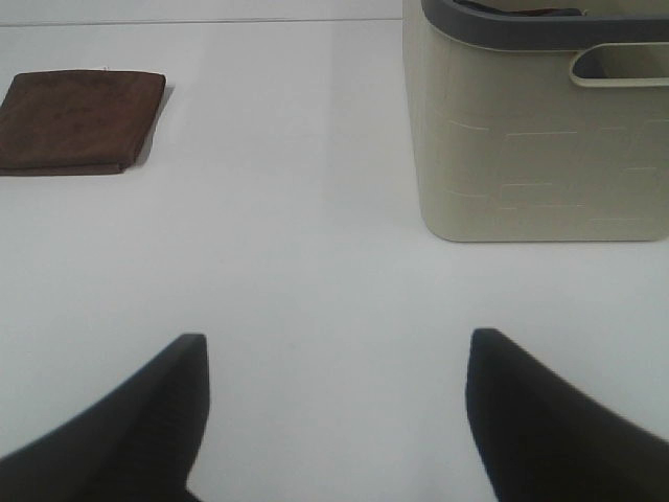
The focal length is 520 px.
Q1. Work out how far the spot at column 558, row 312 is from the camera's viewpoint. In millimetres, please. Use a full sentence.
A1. Measured from the camera, the spot at column 558, row 312 is 408mm away.

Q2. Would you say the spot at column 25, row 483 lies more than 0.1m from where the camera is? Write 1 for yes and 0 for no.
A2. 0

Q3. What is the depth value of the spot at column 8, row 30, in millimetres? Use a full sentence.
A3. From where the picture was taken, the spot at column 8, row 30 is about 711mm away.

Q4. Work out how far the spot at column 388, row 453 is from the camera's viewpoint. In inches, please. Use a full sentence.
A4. From the viewpoint of this photo, the spot at column 388, row 453 is 13.6in away.

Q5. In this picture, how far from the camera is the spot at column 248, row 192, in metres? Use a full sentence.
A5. The z-distance from the camera to the spot at column 248, row 192 is 0.502m.

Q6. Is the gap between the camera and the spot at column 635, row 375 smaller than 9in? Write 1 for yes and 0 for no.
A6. 0

